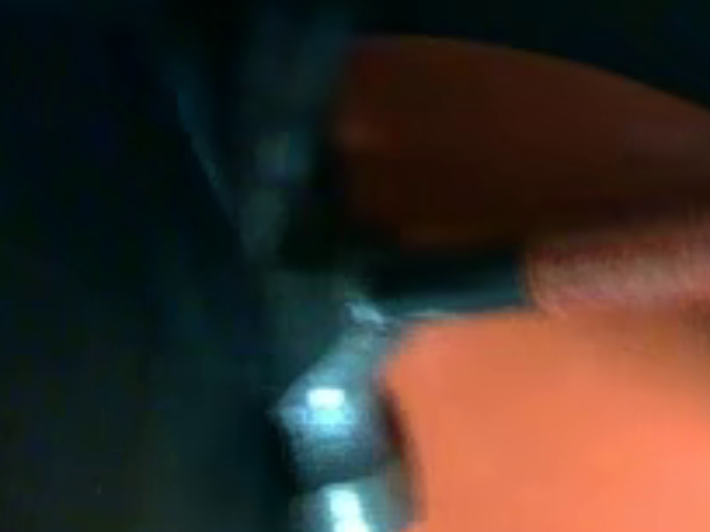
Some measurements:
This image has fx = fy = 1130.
Less than 0.08 metres between the lens and the spot at [346, 485]?
No.
Length of the straight line joining the spot at [346, 485] and the spot at [572, 307]? (Unit: m) No need to be exact. Tell me briefly.
~0.03 metres
Determine whether the spot at [614, 116] is positioned at a distance of less than 0.05 metres from the camera.
No.
What distance is the spot at [572, 307] from the camera at? (Unit: m) No need to be exact. Tell me briefly.
The camera is 0.11 metres from the spot at [572, 307].
The spot at [610, 314] or the spot at [182, 71]: which one is nearer the camera? Tell me briefly.
Closer: the spot at [610, 314]
Estimate the distance between the camera and the spot at [589, 415]. (Unit: m) No need to be exact. Tell me briefly.
Maybe 0.12 metres.
In this picture, how far from the camera is the spot at [314, 137]? (Unit: m) No need to be exact. Tell me briefly.
Depth: 0.13 metres.
